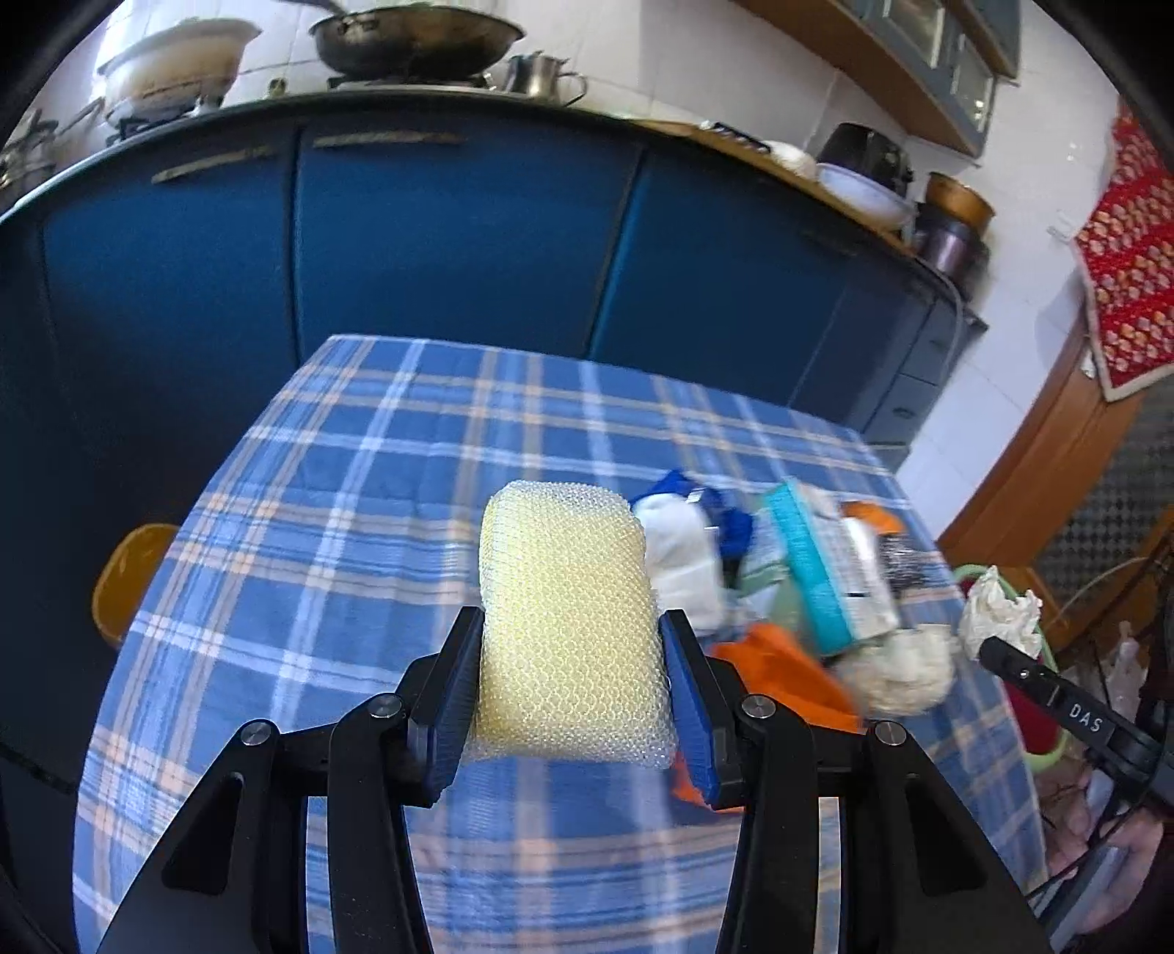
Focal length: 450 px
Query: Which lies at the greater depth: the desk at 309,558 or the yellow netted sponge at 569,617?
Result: desk
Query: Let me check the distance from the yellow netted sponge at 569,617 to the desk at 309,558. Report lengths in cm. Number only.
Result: 16.2
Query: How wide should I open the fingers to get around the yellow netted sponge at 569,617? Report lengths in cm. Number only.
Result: 4.3
